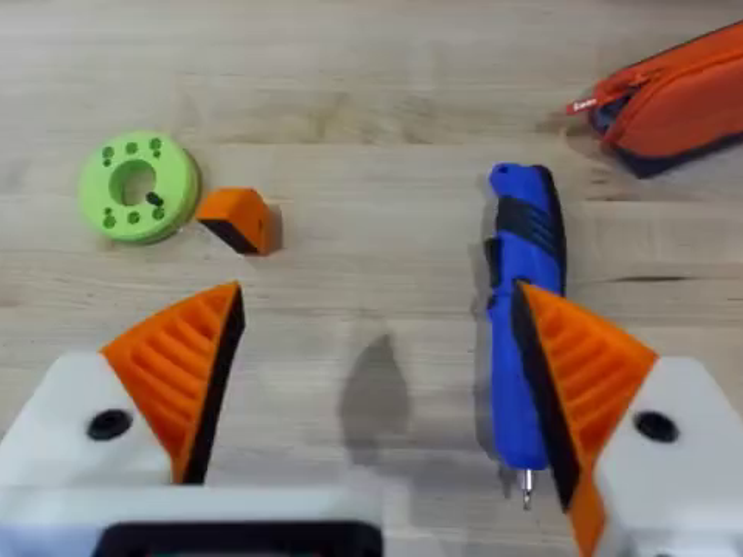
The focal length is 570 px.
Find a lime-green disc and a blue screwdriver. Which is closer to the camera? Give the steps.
Lime-green disc: pixel (143, 222), depth: about 42.2 cm
Blue screwdriver: pixel (525, 248), depth: about 37.7 cm
Depths: 37.7 < 42.2
Closer: blue screwdriver
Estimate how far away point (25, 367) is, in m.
0.425
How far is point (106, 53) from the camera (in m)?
0.482
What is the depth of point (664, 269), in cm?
40.4
